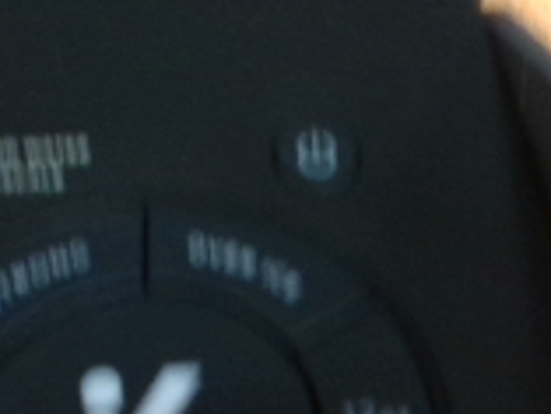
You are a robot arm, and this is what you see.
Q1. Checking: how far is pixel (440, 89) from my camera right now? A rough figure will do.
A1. 151 mm

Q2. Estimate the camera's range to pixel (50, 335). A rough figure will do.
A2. 132 mm

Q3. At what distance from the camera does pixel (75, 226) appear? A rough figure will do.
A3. 137 mm

